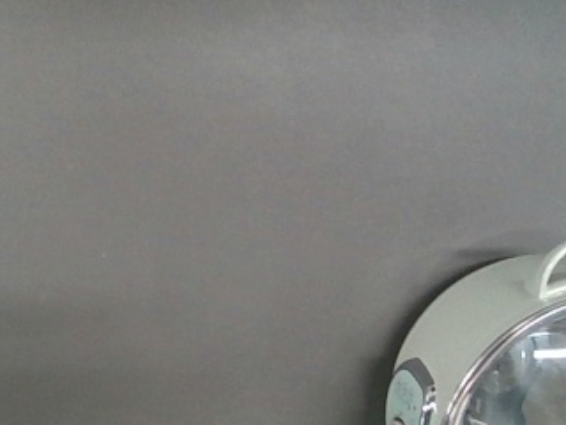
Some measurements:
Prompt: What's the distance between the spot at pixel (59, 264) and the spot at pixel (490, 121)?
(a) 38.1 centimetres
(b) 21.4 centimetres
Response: a

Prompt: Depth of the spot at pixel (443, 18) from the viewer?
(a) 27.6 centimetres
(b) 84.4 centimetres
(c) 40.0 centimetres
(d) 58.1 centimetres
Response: d

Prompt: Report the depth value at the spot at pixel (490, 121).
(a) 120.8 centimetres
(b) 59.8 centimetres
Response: b

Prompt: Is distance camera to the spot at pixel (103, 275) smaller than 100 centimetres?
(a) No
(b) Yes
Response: b

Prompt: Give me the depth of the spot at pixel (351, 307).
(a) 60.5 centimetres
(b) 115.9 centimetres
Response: a

